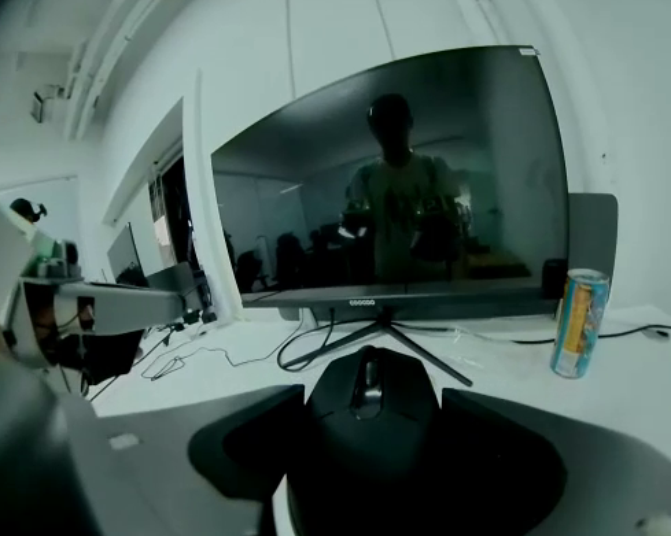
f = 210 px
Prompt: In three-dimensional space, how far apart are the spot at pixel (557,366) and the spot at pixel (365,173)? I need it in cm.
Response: 38.0 centimeters

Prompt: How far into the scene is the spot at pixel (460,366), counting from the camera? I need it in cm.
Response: 25.3 centimeters

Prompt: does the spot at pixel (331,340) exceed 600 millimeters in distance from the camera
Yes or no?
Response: No

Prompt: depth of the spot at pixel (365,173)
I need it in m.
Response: 0.277 meters

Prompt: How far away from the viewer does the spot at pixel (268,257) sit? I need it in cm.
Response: 40.2 centimeters

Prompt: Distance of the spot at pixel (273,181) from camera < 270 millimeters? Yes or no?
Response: No

